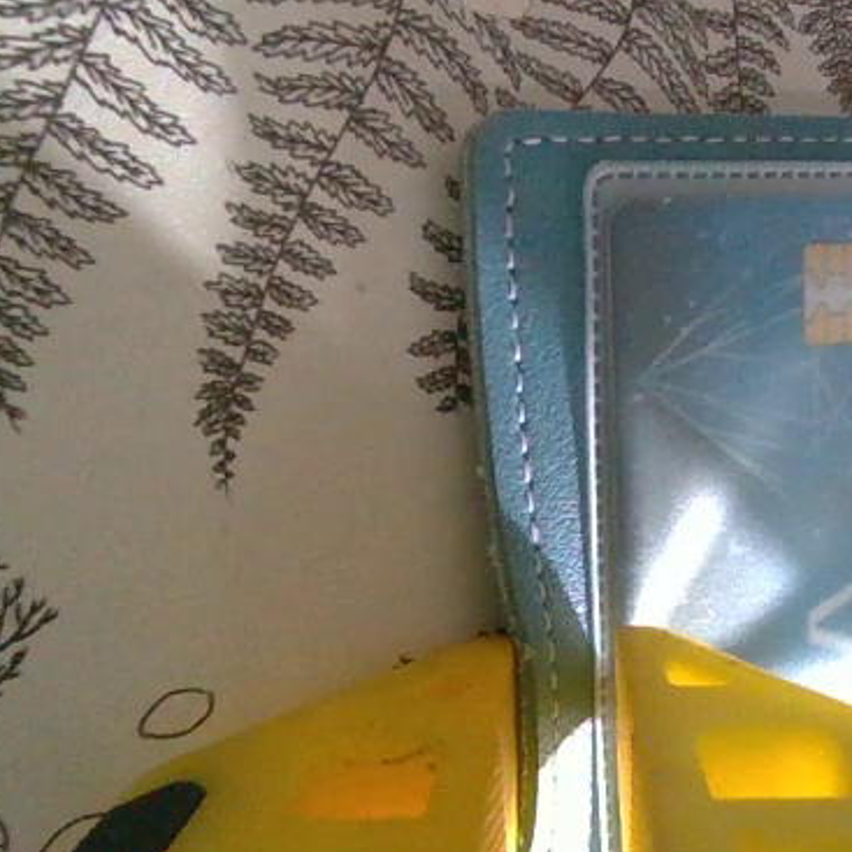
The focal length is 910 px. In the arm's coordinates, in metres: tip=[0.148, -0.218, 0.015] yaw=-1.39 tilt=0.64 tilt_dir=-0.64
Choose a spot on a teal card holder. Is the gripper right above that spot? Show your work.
Teal card holder: at (523, 370)
Going straight down, the gripper lands at: (566, 678)
Offset right in the image ≈ -0.006 m
Offset up in the image ≈ 0.033 m
Image right, in the arm's axes = (cos(yaw), sin(yaw)) = (cos(-1.39), sin(-1.39)) = (0.180, -0.984)
Image up, in the arm's axes = (-sin(yaw), cos(yaw)) = (0.984, 0.180)
Move = offset right · image right + offset up · image up = -0.006 · (0.180, -0.984) + 0.033 · (0.984, 0.180) = (0.031, 0.012) m
New position = tip + move = (0.148, -0.218) + (0.031, 0.012) = (0.179, -0.206) m
Distance to move = √(0.031² + 0.012²) = 0.033 m
Lined up (within 0.02 m)? 0.033 ≥ 0.02, so no
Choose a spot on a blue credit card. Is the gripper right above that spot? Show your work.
Blue credit card: at (822, 395)
Going straight down, the gripper lands at: (566, 678)
Offset right in the image ≈ 0.030 m
Offset up in the image ≈ 0.028 m
Image right, in the arm's axes = (cos(yaw), sin(yaw)) = (cos(-1.39), sin(-1.39)) = (0.180, -0.984)
Image up, in the arm's axes = (-sin(yaw), cos(yaw)) = (0.984, 0.180)
Move = offset right · image right + offset up · image up = 0.030 · (0.180, -0.984) + 0.028 · (0.984, 0.180) = (0.033, -0.024) m
New position = tip + move = (0.148, -0.218) + (0.033, -0.024) = (0.181, -0.242) m
Distance to move = √(0.033² + (-0.024)²) = 0.041 m
Lined up (within 0.02 m)? 0.041 ≥ 0.02, so no
